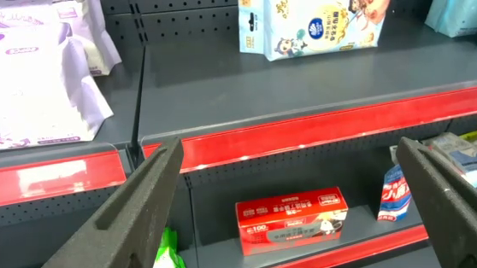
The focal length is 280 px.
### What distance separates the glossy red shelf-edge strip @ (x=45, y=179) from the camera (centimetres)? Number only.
31.2

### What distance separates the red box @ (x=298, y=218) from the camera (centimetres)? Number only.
59.6

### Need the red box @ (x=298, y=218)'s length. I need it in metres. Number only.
0.238

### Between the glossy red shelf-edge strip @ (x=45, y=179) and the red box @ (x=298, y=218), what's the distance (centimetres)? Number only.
43.9

